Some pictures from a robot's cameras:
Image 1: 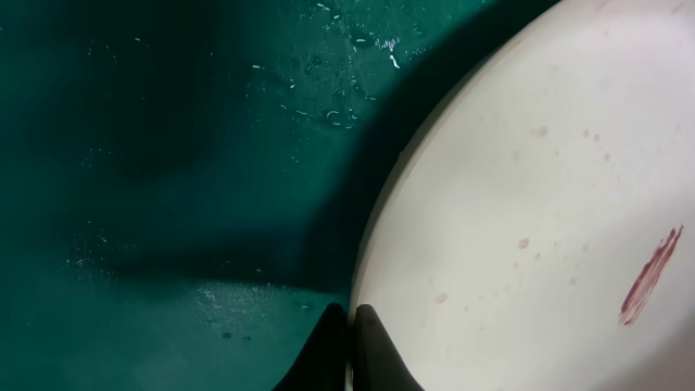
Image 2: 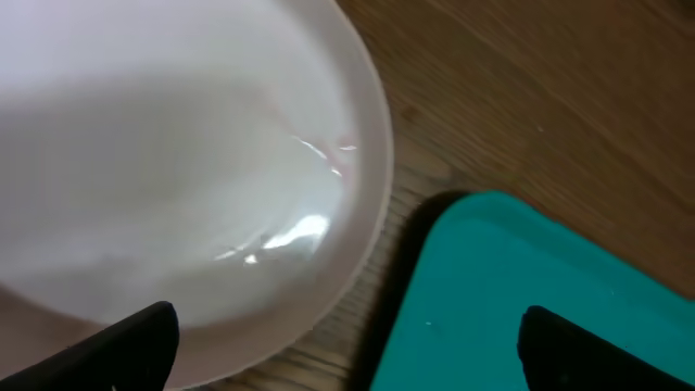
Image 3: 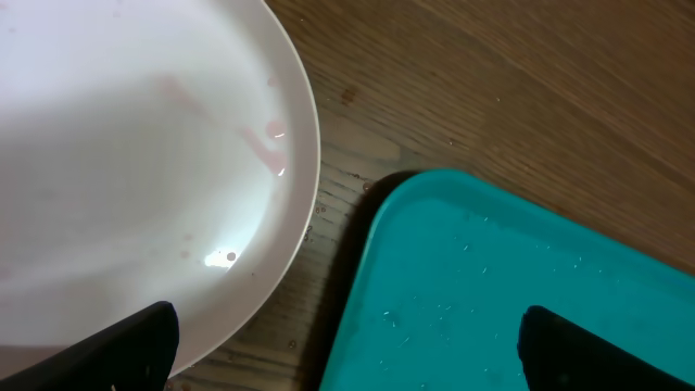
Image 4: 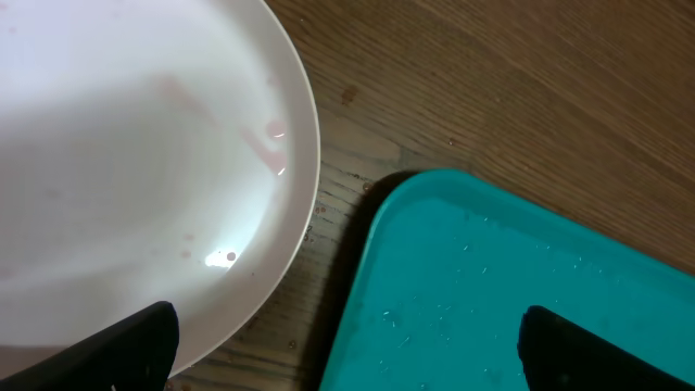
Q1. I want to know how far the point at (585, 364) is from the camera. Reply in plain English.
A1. That's 7.1 cm.

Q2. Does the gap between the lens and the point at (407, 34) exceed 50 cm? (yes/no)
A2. No.

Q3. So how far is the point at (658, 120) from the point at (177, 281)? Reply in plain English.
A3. It's about 38.8 cm.

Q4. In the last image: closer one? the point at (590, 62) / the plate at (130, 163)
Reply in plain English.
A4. The plate at (130, 163), it seems.

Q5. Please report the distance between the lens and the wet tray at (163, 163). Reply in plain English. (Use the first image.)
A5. Around 8.0 cm.

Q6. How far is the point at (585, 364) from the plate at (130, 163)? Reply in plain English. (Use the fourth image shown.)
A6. Around 17.2 cm, point to point.

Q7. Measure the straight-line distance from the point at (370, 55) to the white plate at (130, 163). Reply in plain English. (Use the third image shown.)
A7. They're about 13.6 cm apart.

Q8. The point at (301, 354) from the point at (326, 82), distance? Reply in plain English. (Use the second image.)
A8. 13.9 cm

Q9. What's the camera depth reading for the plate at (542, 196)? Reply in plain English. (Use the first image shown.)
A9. That's 11.4 cm.

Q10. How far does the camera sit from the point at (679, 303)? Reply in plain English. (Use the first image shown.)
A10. Roughly 16.2 cm.

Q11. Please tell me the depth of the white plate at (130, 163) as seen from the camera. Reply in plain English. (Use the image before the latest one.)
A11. Depth: 15.3 cm.

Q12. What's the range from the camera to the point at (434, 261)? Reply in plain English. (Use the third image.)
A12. Depth: 20.8 cm.

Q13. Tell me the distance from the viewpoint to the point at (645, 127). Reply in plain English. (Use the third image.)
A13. The depth is 29.4 cm.

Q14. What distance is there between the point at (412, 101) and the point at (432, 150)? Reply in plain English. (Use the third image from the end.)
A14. Close to 3.2 cm.

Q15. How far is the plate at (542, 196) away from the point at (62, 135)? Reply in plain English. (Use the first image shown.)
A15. About 13.0 cm.

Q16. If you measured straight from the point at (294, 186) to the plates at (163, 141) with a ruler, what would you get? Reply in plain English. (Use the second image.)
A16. Just about 6.3 cm.

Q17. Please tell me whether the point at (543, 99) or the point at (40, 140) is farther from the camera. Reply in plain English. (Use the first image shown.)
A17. The point at (543, 99) is farther.

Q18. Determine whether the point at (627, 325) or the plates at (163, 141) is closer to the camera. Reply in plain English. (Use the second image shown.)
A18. The plates at (163, 141), I think.

